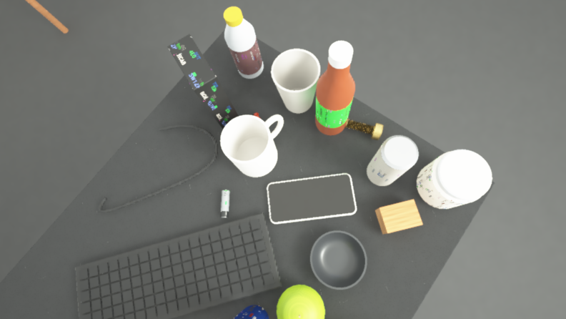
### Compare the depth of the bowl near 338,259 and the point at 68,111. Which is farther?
the point at 68,111

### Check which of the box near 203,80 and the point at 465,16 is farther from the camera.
the point at 465,16

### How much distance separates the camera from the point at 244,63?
603 millimetres

